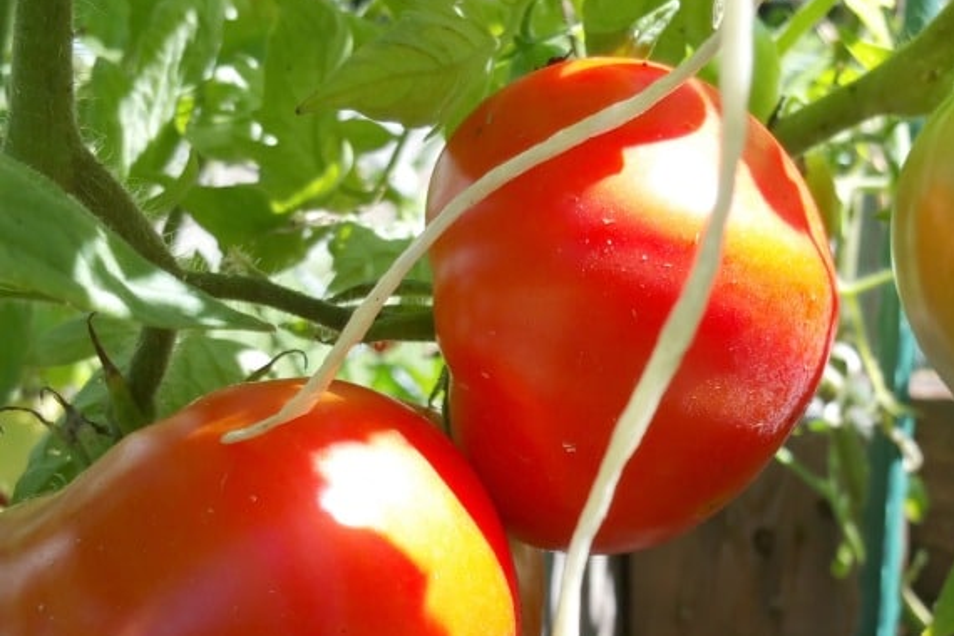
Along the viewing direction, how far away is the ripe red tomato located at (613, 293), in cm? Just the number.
38.2
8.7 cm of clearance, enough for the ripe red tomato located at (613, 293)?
yes
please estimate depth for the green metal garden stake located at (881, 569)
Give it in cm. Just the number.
89.3
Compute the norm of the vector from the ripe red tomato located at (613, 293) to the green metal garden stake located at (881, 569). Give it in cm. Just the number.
52.6
